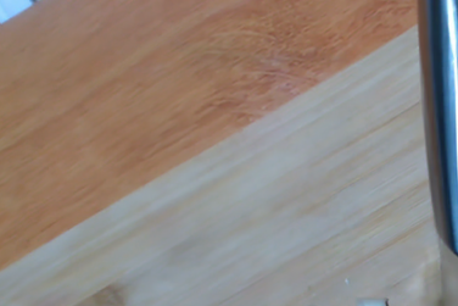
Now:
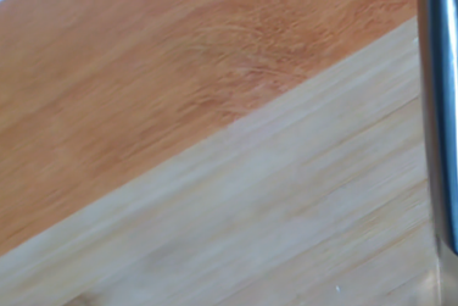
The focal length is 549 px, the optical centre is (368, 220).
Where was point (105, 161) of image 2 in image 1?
[129, 160]
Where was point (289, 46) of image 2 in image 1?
[300, 50]
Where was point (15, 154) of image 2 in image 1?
[45, 153]
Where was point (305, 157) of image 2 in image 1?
[315, 158]
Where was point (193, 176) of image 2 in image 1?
[211, 175]
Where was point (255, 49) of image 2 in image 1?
[268, 53]
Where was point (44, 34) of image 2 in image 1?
[69, 39]
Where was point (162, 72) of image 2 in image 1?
[181, 76]
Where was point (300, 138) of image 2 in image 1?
[311, 139]
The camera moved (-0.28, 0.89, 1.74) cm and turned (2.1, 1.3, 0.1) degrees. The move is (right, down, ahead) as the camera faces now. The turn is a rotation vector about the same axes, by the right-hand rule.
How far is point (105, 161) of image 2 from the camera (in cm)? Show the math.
Match in image 1: (129, 160)
Lens distortion: small
With the camera's turn undone = (129, 160) rotated by (-2.1, -1.3, -0.1) degrees = (115, 180)
Shift in y = 180 - 161 = 19 px
Pixels from centre = 180 - 220 = -40 px
Depth = (focal length * move down - pixels from centre * move ahead) / shift = (549 * 0.89 - (-40) * 1.74) / 19 = (488.61 - (-69.6)) / 19 = 558.21 / 19 = 29.4 cm
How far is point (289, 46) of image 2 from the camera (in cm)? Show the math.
Match in image 1: (300, 50)
Lens distortion: small
With the camera's turn undone = (300, 50) rotated by (-2.1, -1.3, -0.1) degrees = (288, 71)
Shift in y = 71 - 46 = 25 px
Pixels from centre = 71 - 220 = -149 px
Depth = (focal length * move down - pixels from centre * move ahead) / shift = (549 * 0.89 - (-149) * 1.74) / 25 = (488.61 - (-259.26)) / 25 = 747.87 / 25 = 29.9 cm
